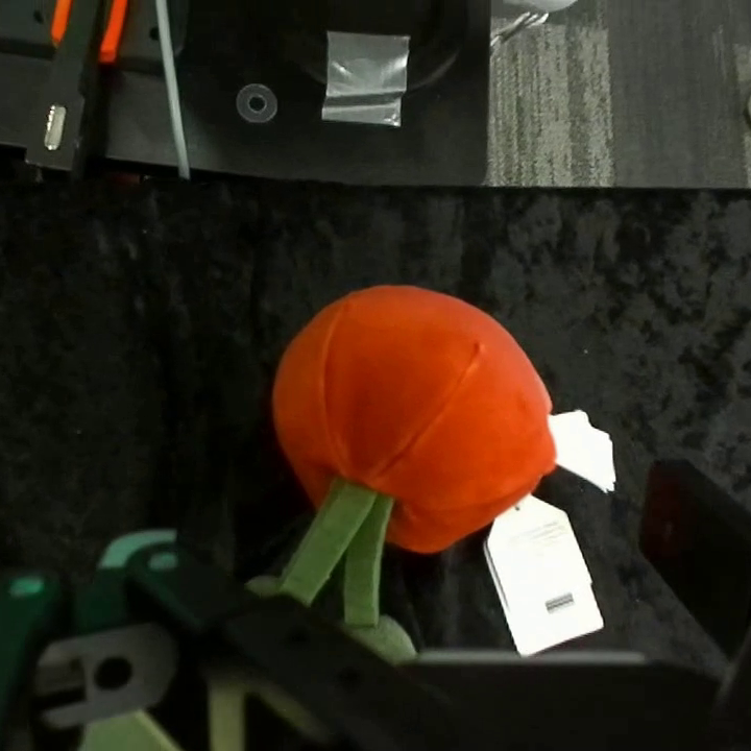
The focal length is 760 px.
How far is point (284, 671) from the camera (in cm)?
8.5
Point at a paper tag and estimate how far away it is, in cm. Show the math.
Location: (537, 564)
Edge pixels: (495, 588), (582, 556)
Apparent span = sqrt((582 - 495)**2 + (588 - 556)**2) = 93 px
Real span ~ 3.4 cm
Depth = focal length * real span / apparent span = 760 * 3.4 / 93 = 27.8 cm
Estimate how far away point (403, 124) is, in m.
0.375
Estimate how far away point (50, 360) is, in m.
0.254
